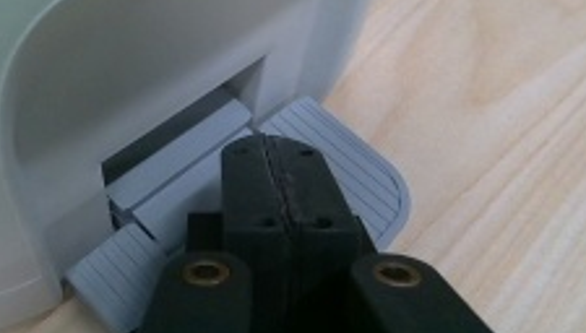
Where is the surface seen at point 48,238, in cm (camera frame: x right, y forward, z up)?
(-4.3, 9.4, -1.3)

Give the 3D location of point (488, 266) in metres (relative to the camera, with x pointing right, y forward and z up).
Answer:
(0.042, 0.131, -0.022)

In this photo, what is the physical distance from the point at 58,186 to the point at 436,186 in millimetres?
90

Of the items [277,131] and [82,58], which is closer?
[82,58]

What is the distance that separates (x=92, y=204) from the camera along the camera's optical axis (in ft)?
0.33

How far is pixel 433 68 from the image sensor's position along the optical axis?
166 millimetres

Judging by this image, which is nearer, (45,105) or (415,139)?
(45,105)

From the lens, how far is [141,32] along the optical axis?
0.08 metres

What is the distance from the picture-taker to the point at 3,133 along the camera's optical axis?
0.06 meters

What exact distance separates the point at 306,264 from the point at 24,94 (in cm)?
4.3

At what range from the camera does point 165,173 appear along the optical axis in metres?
0.12

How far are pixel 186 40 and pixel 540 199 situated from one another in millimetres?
99

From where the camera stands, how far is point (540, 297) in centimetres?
12.8

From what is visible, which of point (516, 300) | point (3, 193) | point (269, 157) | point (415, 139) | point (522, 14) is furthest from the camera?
point (522, 14)

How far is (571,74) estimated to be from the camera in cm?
17.4

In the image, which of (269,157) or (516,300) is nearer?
(269,157)

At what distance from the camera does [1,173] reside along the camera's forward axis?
0.06m

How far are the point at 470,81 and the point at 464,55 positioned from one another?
11 millimetres

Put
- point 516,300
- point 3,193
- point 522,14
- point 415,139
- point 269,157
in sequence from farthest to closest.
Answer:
point 522,14
point 415,139
point 516,300
point 269,157
point 3,193

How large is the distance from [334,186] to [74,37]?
46mm

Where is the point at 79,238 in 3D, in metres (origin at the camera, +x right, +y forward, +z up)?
(-0.041, 0.103, -0.014)

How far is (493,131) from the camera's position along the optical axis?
156mm

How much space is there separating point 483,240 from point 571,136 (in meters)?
0.05
